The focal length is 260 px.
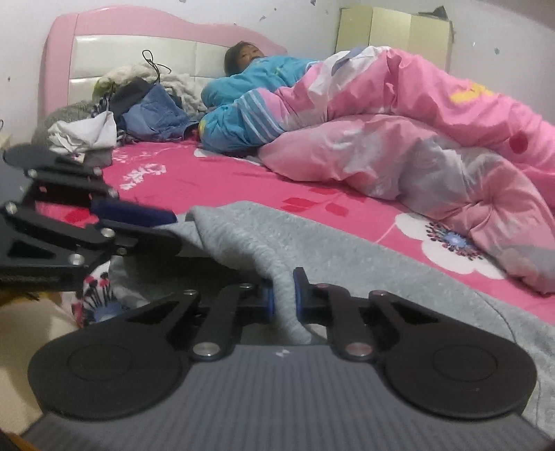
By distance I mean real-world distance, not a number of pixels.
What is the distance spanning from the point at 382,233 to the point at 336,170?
18.5cm

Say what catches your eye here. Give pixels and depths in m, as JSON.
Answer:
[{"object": "grey knit garment", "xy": [347, 250], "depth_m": 0.271}]

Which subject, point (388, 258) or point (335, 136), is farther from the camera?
point (335, 136)

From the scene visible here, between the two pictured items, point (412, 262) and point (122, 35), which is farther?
point (122, 35)

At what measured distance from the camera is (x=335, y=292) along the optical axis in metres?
0.092

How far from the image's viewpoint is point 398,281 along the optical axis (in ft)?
0.746

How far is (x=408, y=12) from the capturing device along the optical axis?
1545mm

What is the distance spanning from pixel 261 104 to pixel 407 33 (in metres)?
2.007

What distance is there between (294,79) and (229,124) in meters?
0.290

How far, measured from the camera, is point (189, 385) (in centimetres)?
4.3

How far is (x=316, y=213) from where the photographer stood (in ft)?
1.414

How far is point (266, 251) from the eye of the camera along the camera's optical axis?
12.1 cm

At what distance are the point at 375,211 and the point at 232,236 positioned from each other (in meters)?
0.401

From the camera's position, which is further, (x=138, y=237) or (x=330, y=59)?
(x=330, y=59)

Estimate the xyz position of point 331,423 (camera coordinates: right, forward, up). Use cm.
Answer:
(0.9, 3.4, -3.7)

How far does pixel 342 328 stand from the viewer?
6.6 centimetres

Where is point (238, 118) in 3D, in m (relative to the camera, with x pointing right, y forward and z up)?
(-0.108, 0.603, 0.238)

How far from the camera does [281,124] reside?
1.953 ft
